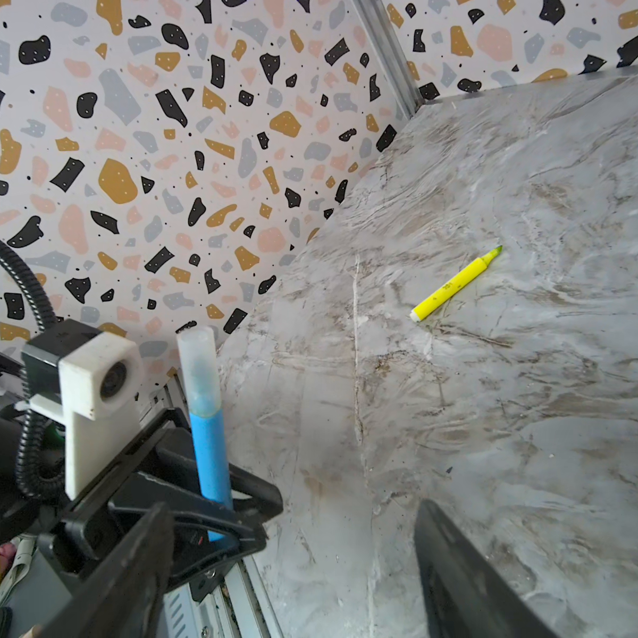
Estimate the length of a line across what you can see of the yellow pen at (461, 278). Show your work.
Physical size ≈ 12.5 cm
Opposite edges: (412, 318), (502, 247)
Apparent size = √((502 − 412)² + (318 − 247)²) = 115 px
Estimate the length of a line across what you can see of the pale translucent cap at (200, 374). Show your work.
Physical size ≈ 3.9 cm
Opposite edges: (194, 327), (206, 417)
Apparent size = √((206 − 194)² + (417 − 327)²) = 91 px
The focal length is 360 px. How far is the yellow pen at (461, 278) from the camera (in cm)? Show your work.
Depth = focal length × physical size / apparent size = 360 × 12.5 / 115 = 39.1 cm
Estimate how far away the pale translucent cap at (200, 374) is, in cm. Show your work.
Depth = focal length × physical size / apparent size = 360 × 3.9 / 91 = 15.4 cm
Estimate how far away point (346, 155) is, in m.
0.76
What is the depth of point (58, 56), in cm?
52.3
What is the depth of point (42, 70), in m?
0.52
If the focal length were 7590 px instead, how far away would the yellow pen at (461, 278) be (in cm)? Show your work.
Depth = focal length × physical size / apparent size = 7590 × 12.5 / 115 = 825.0 cm
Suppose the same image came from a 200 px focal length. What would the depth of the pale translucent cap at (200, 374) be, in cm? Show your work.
Depth = focal length × physical size / apparent size = 200 × 3.9 / 91 = 8.6 cm
